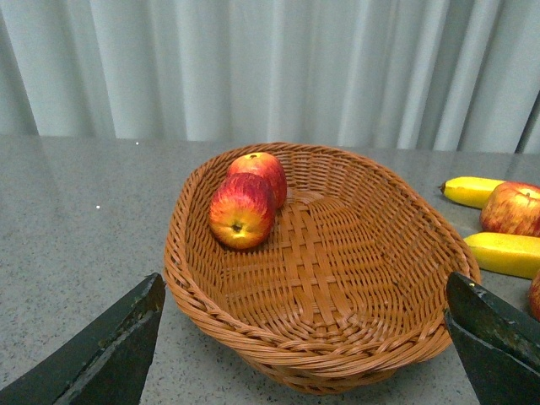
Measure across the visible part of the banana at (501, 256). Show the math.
Actual size ≈ 3.9 cm
Opposite edges: (499, 273), (504, 234)
Size in pixels = √((504 - 499)² + (273 - 234)²) = 39 px
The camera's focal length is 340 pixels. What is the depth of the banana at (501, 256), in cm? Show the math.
Distance = focal length · actual size / size in pixels = 340 · 3.9 / 39 = 34.0 cm
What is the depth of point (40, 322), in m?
0.267
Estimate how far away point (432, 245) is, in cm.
28.1
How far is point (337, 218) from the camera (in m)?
0.398
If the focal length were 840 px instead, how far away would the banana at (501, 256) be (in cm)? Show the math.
Distance = focal length · actual size / size in pixels = 840 · 3.9 / 39 = 84.0 cm
